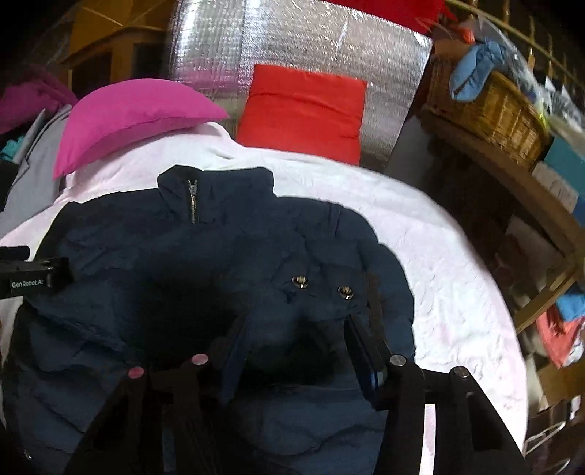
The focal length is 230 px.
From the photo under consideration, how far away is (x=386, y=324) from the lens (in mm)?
184

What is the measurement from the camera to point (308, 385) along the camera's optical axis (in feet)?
0.493

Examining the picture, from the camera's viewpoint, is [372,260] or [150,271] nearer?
[150,271]

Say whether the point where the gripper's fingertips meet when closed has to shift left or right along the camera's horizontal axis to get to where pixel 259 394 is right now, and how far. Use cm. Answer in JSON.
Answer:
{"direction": "left", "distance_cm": 2.8}

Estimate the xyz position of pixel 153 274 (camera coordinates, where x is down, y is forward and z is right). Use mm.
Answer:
(16, 159, -118)

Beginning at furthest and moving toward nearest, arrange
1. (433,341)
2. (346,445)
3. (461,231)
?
(461,231), (433,341), (346,445)

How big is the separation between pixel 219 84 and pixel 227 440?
977 mm

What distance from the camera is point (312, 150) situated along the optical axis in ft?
1.935

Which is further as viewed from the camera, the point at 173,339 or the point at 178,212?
the point at 178,212

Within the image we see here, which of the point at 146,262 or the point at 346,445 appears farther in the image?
the point at 146,262

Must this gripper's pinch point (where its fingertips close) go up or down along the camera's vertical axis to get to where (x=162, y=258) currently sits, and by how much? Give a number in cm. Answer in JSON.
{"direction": "up", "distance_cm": 3.5}

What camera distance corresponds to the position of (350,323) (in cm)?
9.9

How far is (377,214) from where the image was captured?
412mm

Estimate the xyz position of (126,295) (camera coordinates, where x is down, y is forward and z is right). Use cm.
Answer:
(3.1, 14.0, -13.5)

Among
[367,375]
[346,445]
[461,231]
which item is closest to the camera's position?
[367,375]

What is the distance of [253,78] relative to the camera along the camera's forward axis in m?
0.599

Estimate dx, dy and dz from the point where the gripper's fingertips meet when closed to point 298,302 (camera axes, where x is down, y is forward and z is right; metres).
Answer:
(0.001, 0.052, 0.001)

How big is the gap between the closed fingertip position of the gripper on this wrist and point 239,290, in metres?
0.066

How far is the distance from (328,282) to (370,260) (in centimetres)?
7.1

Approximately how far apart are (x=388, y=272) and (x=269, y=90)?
0.692 metres

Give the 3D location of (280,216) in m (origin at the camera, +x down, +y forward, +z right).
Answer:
(-0.049, 0.281, -0.019)

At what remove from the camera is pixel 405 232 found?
1.287 ft

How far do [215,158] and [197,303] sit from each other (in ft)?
1.292

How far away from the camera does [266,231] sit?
0.854ft

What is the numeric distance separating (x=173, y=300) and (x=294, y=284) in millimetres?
101

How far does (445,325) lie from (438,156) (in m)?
0.834

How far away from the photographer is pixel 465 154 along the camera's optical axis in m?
0.488
